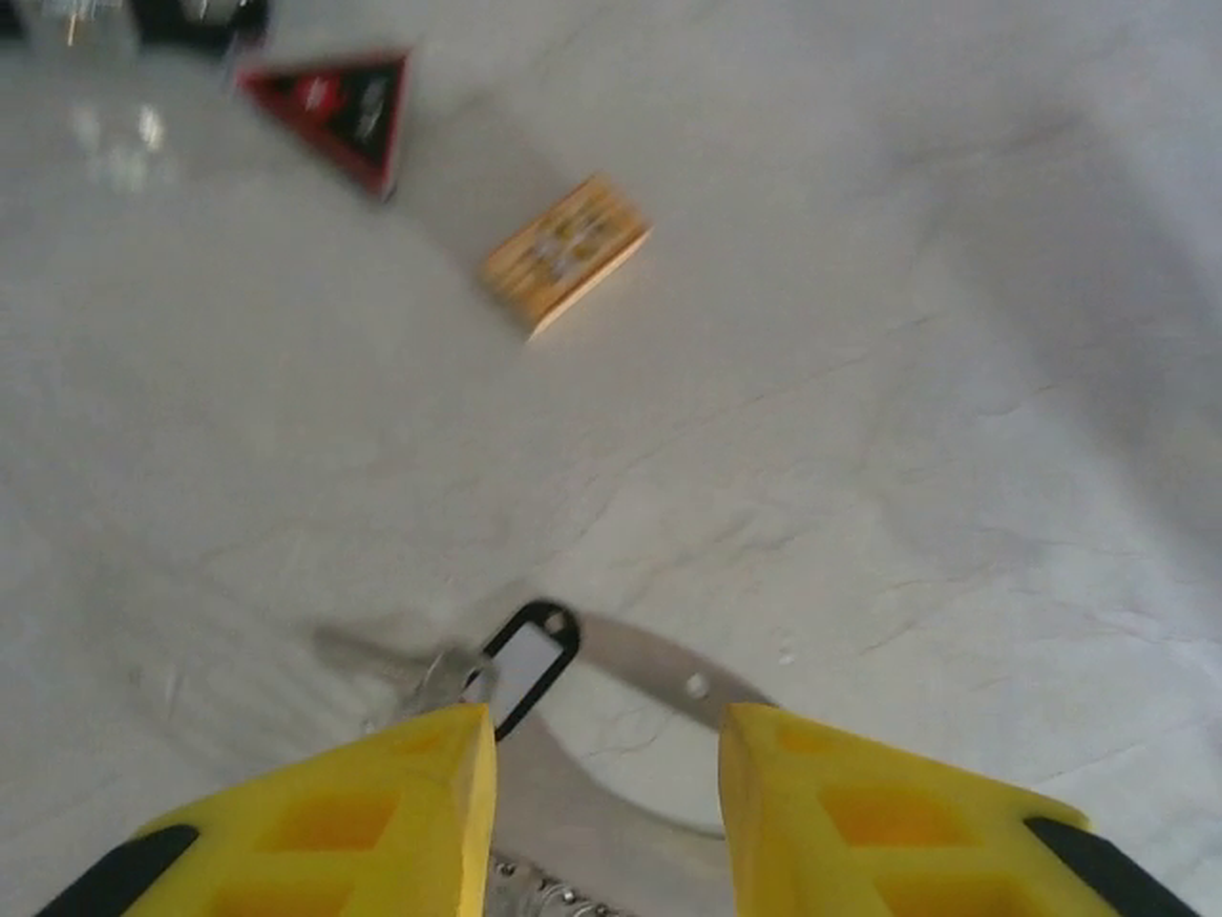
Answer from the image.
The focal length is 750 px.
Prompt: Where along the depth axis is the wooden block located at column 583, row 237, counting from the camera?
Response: 10.1 inches

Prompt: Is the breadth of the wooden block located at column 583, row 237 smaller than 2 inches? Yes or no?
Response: Yes

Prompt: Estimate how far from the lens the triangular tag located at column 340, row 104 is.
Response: 9.7 inches

